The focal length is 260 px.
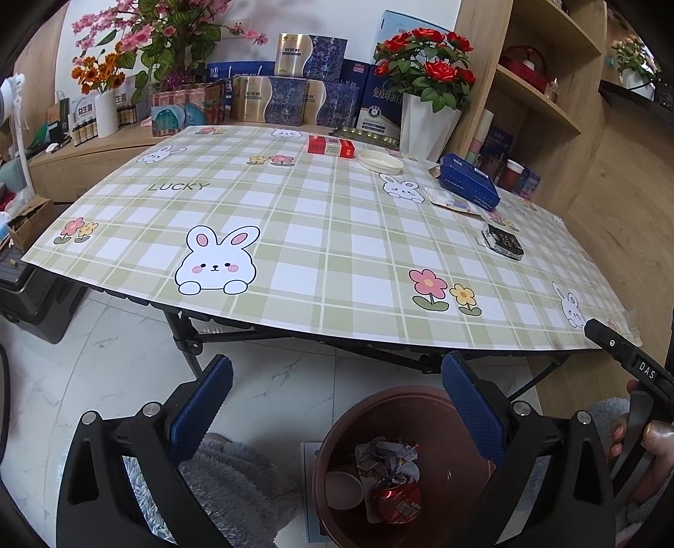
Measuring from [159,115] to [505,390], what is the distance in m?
1.40

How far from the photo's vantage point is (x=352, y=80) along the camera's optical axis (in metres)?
0.68

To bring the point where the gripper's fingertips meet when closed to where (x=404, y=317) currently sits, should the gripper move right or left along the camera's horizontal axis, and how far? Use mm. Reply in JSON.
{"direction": "right", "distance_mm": 56}

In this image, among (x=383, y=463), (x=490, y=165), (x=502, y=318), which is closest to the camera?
(x=502, y=318)

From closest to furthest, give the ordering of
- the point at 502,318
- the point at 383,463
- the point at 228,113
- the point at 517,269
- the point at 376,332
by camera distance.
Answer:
the point at 376,332 → the point at 502,318 → the point at 517,269 → the point at 383,463 → the point at 228,113

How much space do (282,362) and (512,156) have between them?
3.950ft

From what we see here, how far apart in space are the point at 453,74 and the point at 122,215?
26.96 inches

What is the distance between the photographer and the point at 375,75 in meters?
0.66

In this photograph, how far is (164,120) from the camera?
0.53m

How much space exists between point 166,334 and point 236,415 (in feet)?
1.04

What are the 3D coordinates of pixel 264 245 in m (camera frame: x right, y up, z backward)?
(-0.065, 0.032, -0.233)

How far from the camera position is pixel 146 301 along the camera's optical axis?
16.4cm

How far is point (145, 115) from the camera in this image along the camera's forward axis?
2.399ft

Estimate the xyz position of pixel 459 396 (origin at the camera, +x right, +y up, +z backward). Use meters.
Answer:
(0.050, -0.047, -0.089)

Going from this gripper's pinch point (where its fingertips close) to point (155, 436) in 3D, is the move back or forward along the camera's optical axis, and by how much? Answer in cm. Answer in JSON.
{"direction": "back", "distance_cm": 8.1}

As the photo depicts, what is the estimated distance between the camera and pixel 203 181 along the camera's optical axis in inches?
12.03

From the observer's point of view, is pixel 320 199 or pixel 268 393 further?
pixel 268 393

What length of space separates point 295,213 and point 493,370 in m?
0.85

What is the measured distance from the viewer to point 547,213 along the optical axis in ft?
2.08

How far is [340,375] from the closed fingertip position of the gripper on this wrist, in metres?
0.58

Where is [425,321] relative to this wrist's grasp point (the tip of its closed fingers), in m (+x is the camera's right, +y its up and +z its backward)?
(0.075, 0.000, -0.074)

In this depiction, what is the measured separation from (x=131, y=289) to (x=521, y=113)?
1.30 meters

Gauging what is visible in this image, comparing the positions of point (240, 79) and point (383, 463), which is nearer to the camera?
point (383, 463)

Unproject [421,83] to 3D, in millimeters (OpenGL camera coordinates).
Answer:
(213, 482, -475)

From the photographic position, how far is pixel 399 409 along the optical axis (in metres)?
0.34

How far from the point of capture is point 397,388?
0.32 m

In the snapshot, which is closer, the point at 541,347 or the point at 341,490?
the point at 541,347
